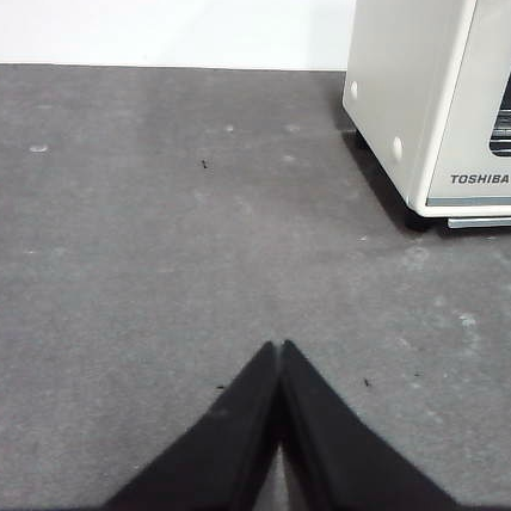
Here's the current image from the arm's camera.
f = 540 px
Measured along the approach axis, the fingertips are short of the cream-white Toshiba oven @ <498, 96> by 0.232 m.
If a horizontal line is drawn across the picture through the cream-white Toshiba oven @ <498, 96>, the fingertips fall below it.
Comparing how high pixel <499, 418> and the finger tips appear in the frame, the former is lower.
